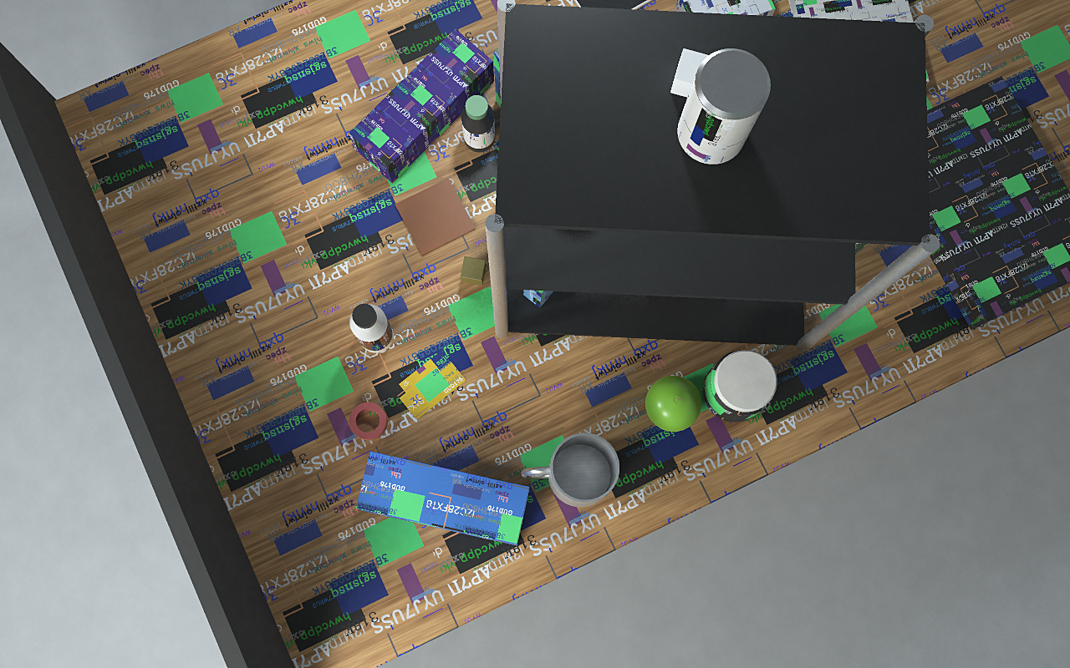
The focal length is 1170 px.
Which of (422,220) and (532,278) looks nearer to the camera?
(532,278)

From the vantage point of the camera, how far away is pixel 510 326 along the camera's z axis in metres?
1.603

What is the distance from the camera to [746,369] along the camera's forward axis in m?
1.509

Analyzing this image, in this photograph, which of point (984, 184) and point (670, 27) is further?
point (984, 184)

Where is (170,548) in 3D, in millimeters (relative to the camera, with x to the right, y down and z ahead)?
(-675, 397, 2161)

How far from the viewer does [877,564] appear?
85.57 inches

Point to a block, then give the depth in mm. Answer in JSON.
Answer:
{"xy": [473, 270], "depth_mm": 1598}

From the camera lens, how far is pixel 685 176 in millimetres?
1122

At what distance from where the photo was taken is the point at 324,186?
165.0 centimetres

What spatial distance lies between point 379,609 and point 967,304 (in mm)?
895

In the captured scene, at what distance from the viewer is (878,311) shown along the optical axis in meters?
1.625

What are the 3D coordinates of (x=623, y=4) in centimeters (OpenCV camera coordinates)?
(12.9, -48.1, 170.4)

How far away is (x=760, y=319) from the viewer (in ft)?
5.281

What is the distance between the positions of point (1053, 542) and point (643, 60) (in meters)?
1.505

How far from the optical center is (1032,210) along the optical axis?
1.601 m

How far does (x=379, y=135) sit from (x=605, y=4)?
0.394 meters

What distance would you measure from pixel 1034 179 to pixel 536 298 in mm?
708

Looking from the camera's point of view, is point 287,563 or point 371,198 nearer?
point 287,563
